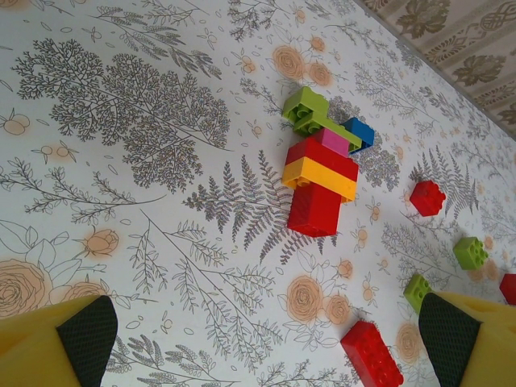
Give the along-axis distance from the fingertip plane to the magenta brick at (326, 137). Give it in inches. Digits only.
8.5
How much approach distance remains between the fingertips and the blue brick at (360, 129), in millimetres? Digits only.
246
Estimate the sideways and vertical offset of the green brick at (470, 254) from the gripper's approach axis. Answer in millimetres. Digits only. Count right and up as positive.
+263, -169
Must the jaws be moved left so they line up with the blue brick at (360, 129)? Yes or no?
no
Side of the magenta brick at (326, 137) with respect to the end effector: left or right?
right
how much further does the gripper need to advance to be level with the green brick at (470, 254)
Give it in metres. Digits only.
0.253
